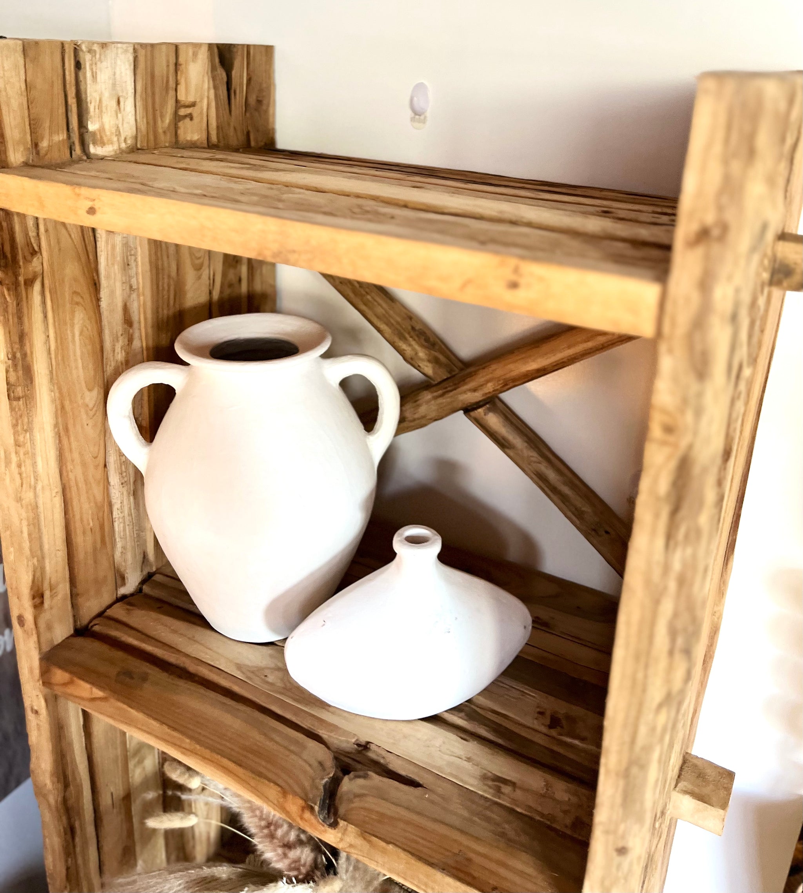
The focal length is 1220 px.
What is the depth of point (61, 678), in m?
1.074
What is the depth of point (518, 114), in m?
1.041
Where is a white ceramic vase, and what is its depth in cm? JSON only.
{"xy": [258, 466], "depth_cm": 100.1}
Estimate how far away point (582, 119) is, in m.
1.018
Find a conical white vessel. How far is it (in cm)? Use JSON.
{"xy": [408, 636], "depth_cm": 98.7}
